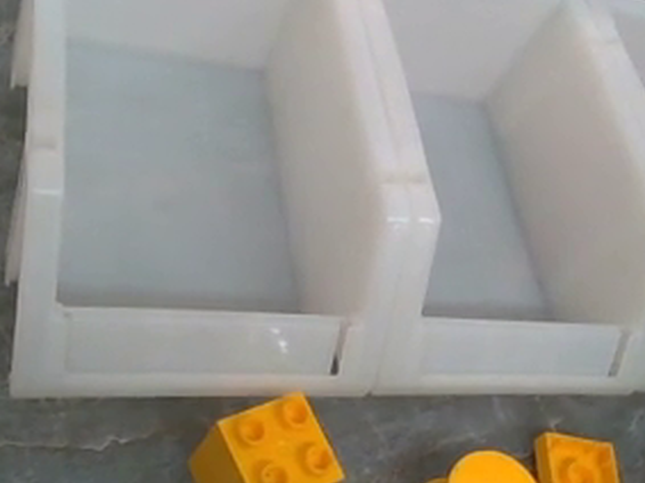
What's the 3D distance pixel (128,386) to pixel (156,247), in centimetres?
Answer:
About 7.7 centimetres, straight-line.
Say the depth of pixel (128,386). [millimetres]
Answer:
280 millimetres.
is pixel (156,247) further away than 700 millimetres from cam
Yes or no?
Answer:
No.
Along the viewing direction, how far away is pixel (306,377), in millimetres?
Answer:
Estimated at 303 millimetres.
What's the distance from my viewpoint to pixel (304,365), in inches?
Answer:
About 11.9 inches from the camera.
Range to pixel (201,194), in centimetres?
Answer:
It's about 36.5 centimetres away.
